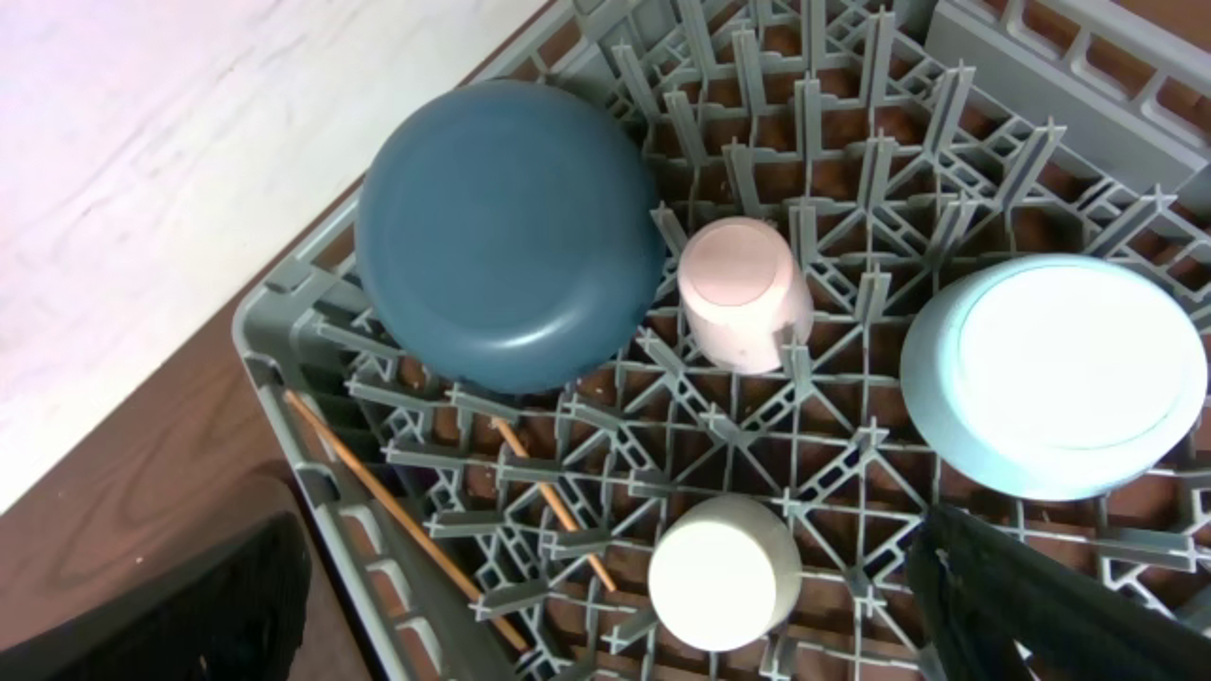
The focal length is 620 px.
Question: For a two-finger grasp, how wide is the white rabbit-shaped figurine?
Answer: I can't tell, because I don't see any white rabbit-shaped figurine.

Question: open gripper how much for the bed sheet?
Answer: I'd need a view that shows the bed sheet, and this one doesn't.

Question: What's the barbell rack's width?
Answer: I can't see the barbell rack here.

